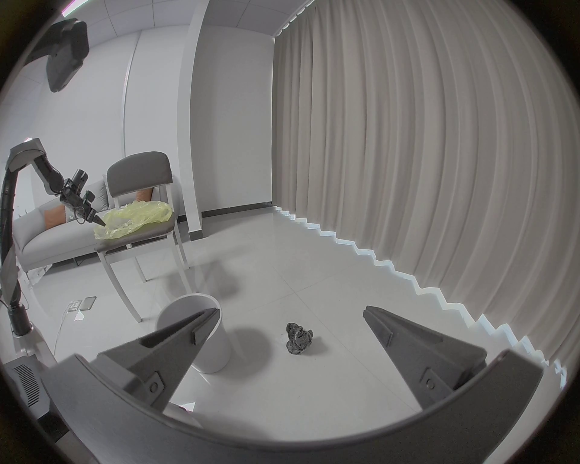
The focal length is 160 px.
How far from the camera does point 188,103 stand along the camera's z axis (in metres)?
0.966

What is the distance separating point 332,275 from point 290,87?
2.130 m

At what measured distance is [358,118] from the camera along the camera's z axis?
3.182 feet

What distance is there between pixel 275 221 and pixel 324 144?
3.353ft

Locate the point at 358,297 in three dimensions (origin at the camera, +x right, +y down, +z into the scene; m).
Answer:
(0.382, 0.358, 0.789)

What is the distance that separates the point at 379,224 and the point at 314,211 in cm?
74.6

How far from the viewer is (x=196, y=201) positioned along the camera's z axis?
136.9cm

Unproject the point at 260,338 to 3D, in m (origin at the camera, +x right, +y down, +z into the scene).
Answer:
(-0.125, 0.447, 0.582)

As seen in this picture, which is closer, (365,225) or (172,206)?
(172,206)

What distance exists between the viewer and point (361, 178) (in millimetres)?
1128

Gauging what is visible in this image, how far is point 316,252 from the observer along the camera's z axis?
4.058 feet

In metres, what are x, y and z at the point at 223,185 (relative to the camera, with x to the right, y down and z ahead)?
(-0.920, -0.661, 2.028)

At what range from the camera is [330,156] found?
1.285 m

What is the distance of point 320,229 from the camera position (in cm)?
159.5

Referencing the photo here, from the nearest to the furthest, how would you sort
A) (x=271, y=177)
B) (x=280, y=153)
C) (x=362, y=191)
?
(x=362, y=191)
(x=280, y=153)
(x=271, y=177)

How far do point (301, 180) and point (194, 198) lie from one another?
3.706ft

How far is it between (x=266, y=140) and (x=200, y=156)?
0.974m

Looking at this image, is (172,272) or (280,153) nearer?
(172,272)

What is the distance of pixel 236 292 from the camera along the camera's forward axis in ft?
2.724

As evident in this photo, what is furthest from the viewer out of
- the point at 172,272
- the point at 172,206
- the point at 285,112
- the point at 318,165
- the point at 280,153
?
the point at 280,153

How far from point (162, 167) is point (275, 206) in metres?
1.889

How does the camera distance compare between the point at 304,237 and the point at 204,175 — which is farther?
the point at 204,175

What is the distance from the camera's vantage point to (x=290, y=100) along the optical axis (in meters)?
1.563
